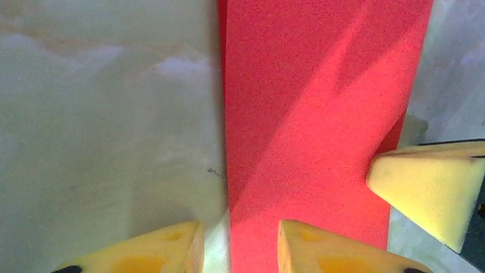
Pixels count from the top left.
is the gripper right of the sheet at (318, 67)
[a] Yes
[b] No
b
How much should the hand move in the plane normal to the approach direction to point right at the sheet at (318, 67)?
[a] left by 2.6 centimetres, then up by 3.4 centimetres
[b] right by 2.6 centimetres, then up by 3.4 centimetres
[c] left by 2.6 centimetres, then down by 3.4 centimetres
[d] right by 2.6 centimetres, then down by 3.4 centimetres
b
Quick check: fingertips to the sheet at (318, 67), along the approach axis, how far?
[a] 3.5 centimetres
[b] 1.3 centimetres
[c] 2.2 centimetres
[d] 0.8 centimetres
a
